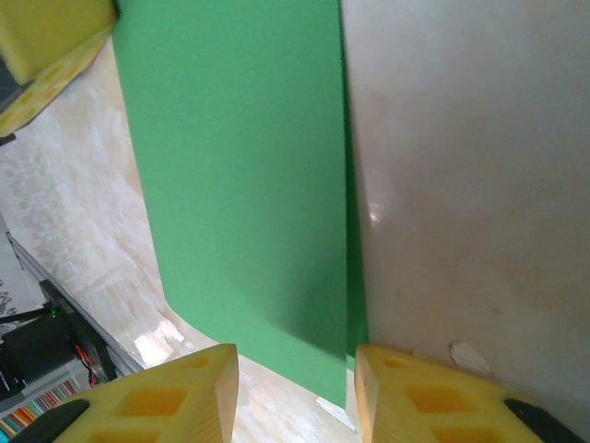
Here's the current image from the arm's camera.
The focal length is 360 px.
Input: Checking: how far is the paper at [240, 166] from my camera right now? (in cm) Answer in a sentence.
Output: It's roughly 10.4 centimetres from the lens.
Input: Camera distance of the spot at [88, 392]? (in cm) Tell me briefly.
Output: Estimated at 6.7 centimetres.
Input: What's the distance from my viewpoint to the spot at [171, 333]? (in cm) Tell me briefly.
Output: 20.4 centimetres, roughly.
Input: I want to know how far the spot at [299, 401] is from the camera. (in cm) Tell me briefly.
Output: About 13.2 centimetres from the camera.
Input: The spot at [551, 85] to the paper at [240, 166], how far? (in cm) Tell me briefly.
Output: Approximately 7.5 centimetres.
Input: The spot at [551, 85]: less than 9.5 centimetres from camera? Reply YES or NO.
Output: YES
